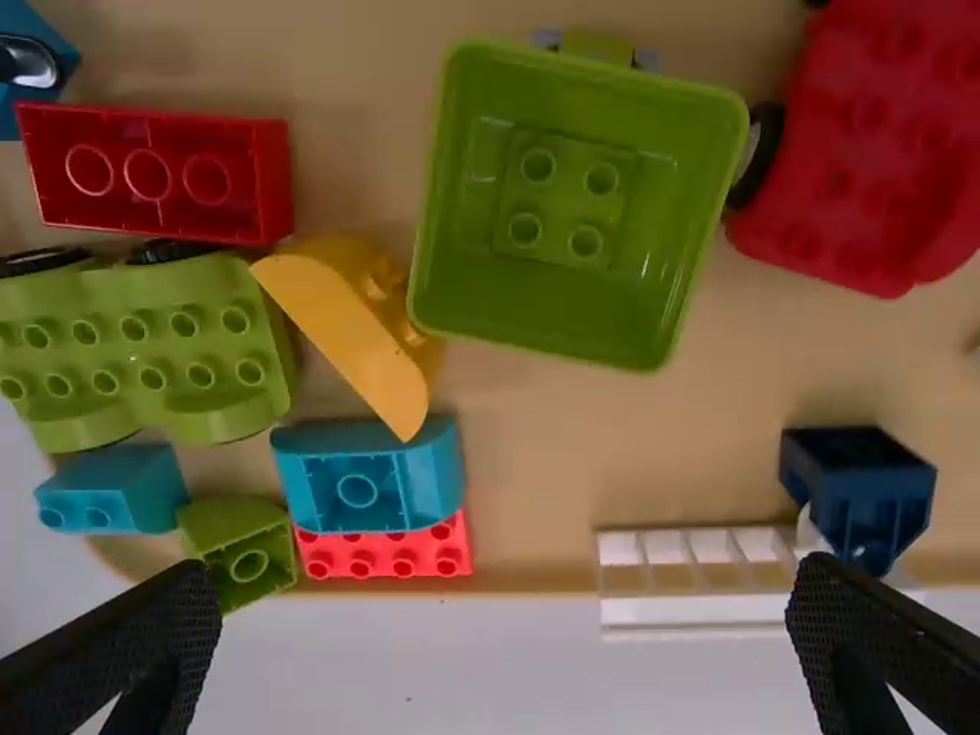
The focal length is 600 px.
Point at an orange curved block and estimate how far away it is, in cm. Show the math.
Pixel: (360, 328)
Edges: (300, 242), (432, 391)
Apparent span = sqrt((432 - 300)^2 + (391 - 242)^2) = 199 px
Physical span: about 5.4 cm
Depth = focal length * physical span / apparent span = 600 * 5.4 / 199 = 16.3 cm
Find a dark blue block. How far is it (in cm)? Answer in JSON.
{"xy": [858, 490], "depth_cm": 17.1}
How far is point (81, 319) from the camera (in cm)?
17.4
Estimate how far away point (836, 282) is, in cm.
16.1
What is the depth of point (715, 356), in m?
0.192
